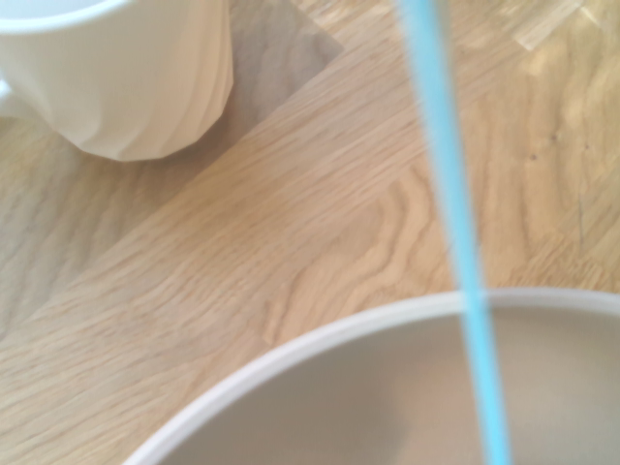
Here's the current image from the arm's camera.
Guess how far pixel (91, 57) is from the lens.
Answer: roughly 15.7 cm
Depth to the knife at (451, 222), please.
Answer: roughly 21.8 cm
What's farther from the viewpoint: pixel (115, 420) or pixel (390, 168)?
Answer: pixel (390, 168)
